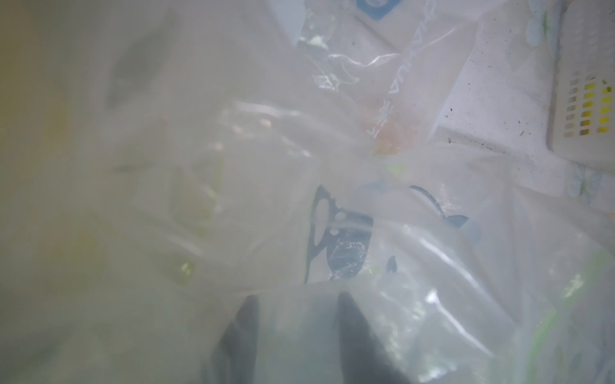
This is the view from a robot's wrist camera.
* **point (479, 77) camera distance:** 0.228 meters.
* **point (527, 184) camera distance:** 0.269 meters.
* **point (242, 345) camera distance:** 0.072 meters.
* **point (251, 353) camera distance:** 0.082 meters.
* **point (554, 125) camera distance:** 0.276 meters.
* **point (477, 132) camera distance:** 0.229 meters.
